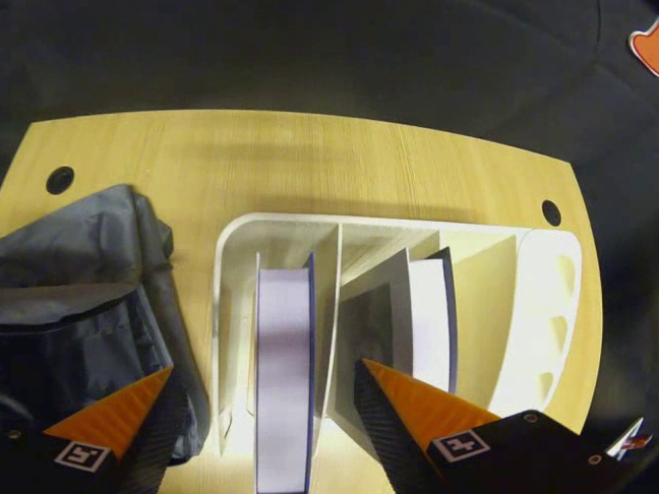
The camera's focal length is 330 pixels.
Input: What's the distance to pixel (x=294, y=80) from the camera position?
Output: 14.7 in
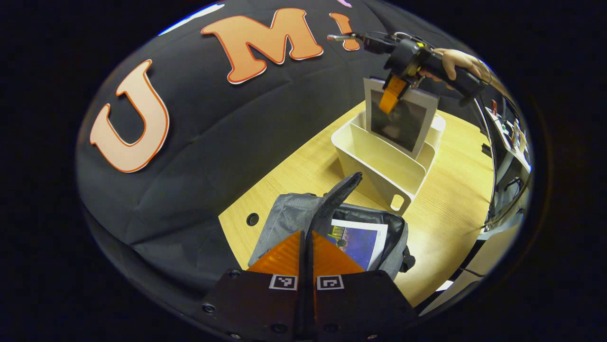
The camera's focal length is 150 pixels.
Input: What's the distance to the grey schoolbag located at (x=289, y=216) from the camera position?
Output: 16.6 in
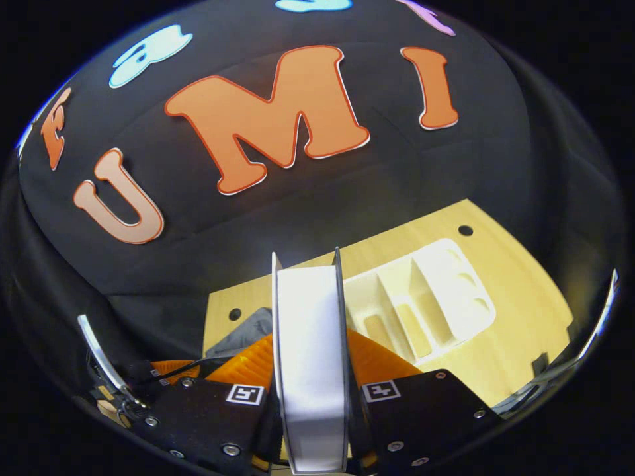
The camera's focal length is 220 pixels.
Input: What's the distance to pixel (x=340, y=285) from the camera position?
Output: 4.4 in
